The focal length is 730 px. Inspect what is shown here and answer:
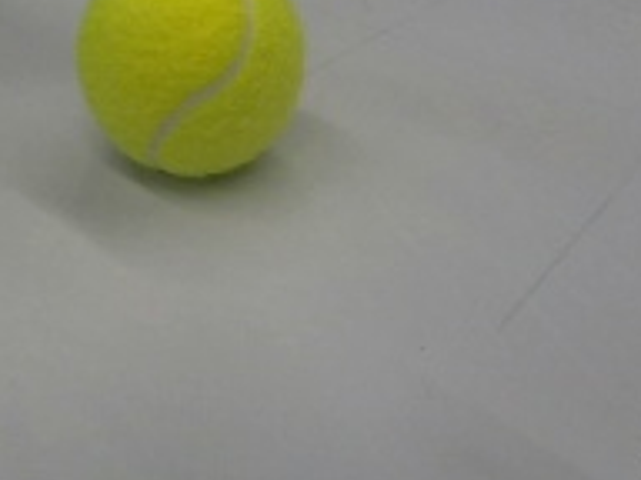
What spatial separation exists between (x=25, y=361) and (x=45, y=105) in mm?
125

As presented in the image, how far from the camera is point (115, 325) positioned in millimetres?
174

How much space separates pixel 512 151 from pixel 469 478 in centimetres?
13.3

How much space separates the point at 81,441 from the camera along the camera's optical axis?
147 millimetres

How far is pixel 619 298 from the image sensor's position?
199 mm

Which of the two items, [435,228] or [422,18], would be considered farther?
[422,18]

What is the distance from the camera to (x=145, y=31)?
7.30 inches

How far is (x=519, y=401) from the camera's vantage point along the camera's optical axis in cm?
16.7

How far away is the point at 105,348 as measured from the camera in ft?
0.55

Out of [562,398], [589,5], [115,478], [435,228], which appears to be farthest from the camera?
[589,5]

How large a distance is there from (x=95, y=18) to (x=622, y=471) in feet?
0.56

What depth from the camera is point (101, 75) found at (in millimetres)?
193

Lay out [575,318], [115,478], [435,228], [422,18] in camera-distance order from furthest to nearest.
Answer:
[422,18]
[435,228]
[575,318]
[115,478]

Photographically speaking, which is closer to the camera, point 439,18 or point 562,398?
point 562,398

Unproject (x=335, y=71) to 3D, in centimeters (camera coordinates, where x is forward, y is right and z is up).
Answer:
(29.1, 0.5, 6.5)

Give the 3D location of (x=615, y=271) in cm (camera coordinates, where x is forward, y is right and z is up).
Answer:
(20.8, 8.0, -0.9)

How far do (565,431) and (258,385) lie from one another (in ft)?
0.22

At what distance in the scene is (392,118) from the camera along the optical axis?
0.27 m

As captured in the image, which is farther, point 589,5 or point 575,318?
point 589,5

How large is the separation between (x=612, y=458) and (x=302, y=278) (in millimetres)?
84

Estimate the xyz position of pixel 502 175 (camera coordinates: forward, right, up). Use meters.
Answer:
(0.241, 0.057, 0.020)

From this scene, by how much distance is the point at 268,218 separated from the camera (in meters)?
0.21

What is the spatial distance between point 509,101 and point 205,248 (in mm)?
140
